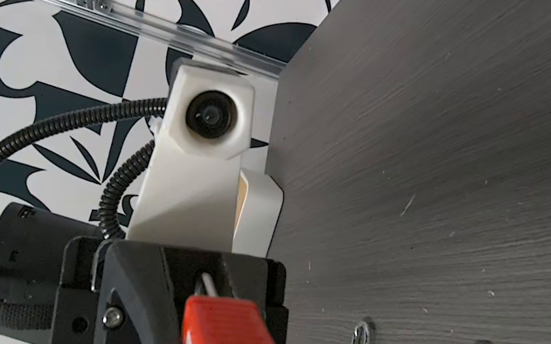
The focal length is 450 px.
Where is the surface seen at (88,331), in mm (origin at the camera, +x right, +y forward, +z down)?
(-76, 172, 60)

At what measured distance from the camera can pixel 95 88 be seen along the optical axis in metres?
0.815

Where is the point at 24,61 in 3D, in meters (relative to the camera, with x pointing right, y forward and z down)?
(-0.466, 0.777, -0.191)

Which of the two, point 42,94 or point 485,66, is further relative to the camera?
point 42,94

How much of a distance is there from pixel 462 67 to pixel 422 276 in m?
0.160

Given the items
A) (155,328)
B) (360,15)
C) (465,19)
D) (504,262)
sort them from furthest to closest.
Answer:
(360,15) > (465,19) > (504,262) > (155,328)

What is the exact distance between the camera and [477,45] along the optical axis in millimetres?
367

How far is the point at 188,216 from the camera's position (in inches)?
7.74

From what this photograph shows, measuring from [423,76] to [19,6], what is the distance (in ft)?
2.463

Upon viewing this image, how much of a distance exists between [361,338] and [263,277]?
10.30 inches

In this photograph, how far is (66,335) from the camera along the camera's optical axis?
17.1cm

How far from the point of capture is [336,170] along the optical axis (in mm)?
548

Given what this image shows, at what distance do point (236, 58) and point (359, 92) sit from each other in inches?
17.18

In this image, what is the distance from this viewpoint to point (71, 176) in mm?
763

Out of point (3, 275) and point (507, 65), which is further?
point (507, 65)

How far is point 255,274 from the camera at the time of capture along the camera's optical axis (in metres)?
0.182

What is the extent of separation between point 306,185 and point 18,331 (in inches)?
16.78

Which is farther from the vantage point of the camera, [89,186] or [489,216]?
[89,186]

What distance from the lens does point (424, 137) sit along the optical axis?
0.400 m

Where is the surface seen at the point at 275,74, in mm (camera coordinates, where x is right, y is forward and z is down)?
(-6, 937, -190)

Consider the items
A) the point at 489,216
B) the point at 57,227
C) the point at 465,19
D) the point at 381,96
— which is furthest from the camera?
the point at 381,96

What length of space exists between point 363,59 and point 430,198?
0.780ft

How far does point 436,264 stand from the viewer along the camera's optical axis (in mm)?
347
